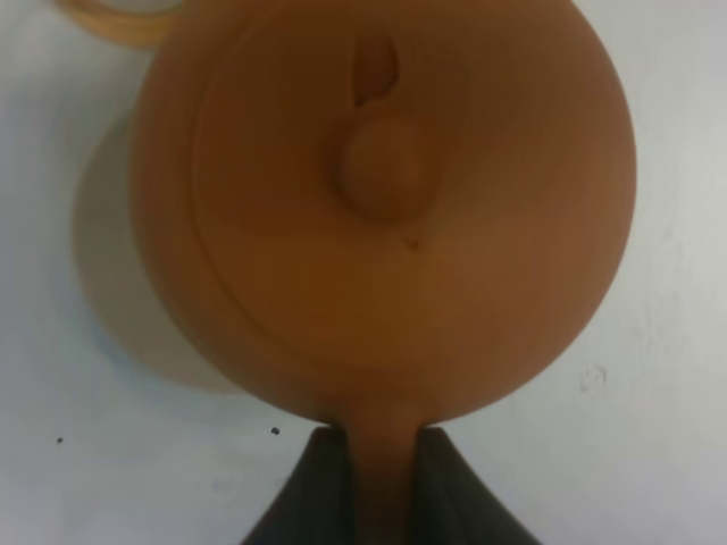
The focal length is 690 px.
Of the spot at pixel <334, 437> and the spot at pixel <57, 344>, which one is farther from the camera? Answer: The spot at pixel <57, 344>.
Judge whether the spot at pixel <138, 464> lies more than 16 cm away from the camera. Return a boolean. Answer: True
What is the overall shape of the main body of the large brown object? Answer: Round
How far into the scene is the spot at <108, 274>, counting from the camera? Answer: 24.9 cm.
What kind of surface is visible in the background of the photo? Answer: A pale, whitish flat surface
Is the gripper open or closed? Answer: The gripper's fingers are partly open, with a narrow brown part visible between them.
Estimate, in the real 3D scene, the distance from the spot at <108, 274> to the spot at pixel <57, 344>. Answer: 3.4 cm.
